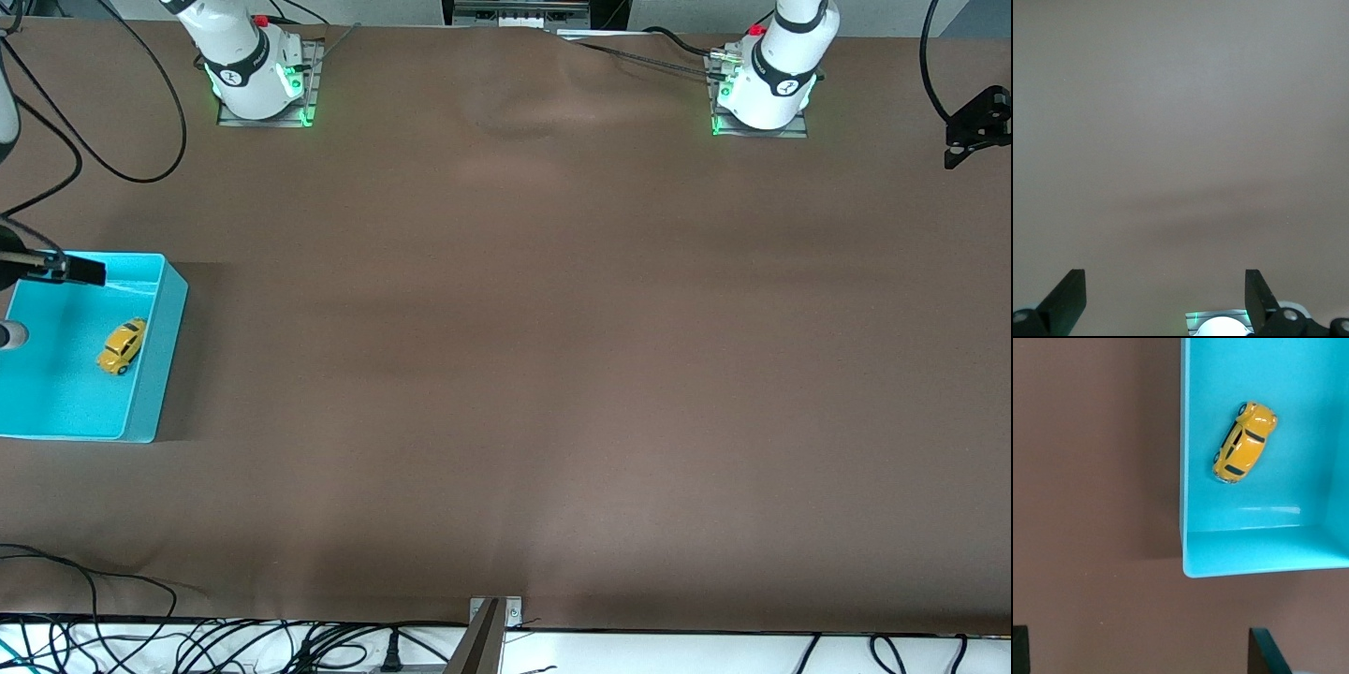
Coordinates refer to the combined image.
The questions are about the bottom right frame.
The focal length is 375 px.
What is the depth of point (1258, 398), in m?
0.482
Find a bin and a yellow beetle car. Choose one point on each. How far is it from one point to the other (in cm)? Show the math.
Bin: at (1318, 392), depth: about 48.5 cm
Yellow beetle car: at (1246, 442), depth: about 46.4 cm
Gap in the image plane: about 12.1 cm
Depth gap = 48.5 - 46.4 = 2.1 cm
Total distance = sqrt(gap in the image plane^2 + depth gap^2) = sqrt(12.1^2 + 2.1^2) = 12.3 cm
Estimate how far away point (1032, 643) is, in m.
0.595
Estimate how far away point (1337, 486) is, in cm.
52.0
